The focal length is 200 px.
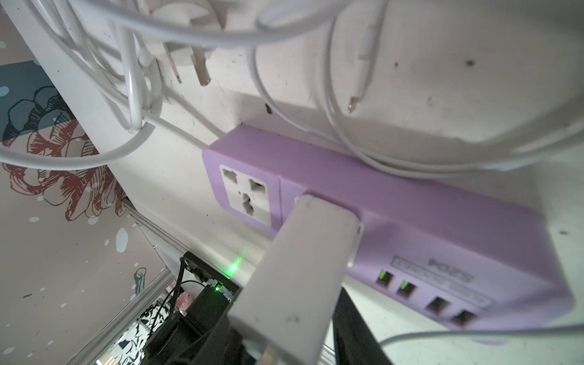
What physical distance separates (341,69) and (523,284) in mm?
85

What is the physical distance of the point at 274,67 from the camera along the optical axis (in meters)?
0.083

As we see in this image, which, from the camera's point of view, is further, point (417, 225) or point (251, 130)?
point (251, 130)

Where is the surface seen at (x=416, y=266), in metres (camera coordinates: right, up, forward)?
(0.047, -0.030, 0.076)

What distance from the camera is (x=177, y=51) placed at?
97 mm

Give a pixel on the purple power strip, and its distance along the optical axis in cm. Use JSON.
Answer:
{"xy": [411, 214], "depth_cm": 7.3}

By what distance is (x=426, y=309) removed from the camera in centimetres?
8.6

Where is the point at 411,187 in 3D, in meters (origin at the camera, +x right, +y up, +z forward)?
(0.047, -0.003, 0.079)

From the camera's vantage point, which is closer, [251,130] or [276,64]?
[276,64]

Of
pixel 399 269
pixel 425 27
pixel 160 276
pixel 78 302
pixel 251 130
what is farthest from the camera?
pixel 160 276

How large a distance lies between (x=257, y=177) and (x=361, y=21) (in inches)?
2.59

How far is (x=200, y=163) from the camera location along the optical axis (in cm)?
16.3

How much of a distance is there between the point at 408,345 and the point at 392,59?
0.635ft

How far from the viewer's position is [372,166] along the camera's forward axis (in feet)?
0.278

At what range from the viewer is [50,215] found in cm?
38.1

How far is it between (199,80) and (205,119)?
0.028m

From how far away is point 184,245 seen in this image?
36.2 centimetres

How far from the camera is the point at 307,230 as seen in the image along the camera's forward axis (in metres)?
0.075
